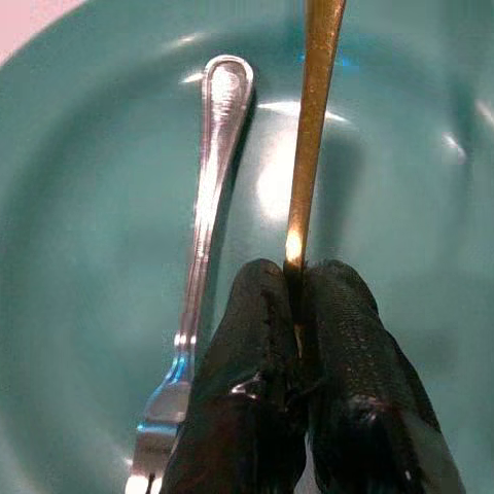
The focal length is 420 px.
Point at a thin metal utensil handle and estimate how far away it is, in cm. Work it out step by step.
Pixel: (226, 84)
Opposite edges: (178, 381), (232, 56)
Apparent size = √((232 - 178)² + (381 - 56)²) = 329 px
Actual size ≈ 10.6 cm
Distance = focal length · actual size / apparent size = 420 · 10.6 / 329 = 13.5 cm
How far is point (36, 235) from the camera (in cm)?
13.7
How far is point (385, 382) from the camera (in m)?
0.06
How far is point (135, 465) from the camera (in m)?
0.12
